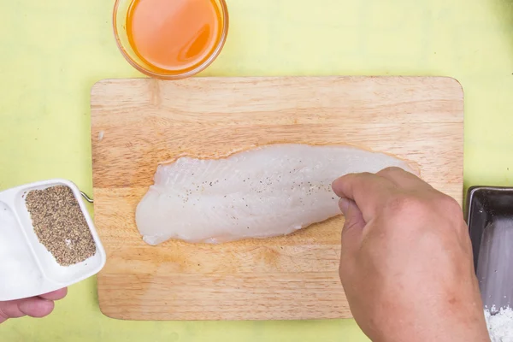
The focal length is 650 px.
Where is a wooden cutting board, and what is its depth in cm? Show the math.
Position in the image: (242, 126)
Opposite edges: (103, 238), (462, 103)
Apparent size = √((462 − 103)² + (238 − 103)²) = 384 px
True size ≈ 34.9 cm
Depth = focal length × true size ÷ apparent size = 650 × 34.9 ÷ 384 = 59.1 cm
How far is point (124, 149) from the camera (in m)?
0.592
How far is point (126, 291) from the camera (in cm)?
60.0
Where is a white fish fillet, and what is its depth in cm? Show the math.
Position in the image: (249, 192)
Opposite edges: (136, 215), (403, 162)
Apparent size = √((403 − 136)² + (215 − 162)²) = 272 px
True size ≈ 24.6 cm
Depth = focal length × true size ÷ apparent size = 650 × 24.6 ÷ 272 = 58.8 cm
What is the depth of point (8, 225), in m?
0.545
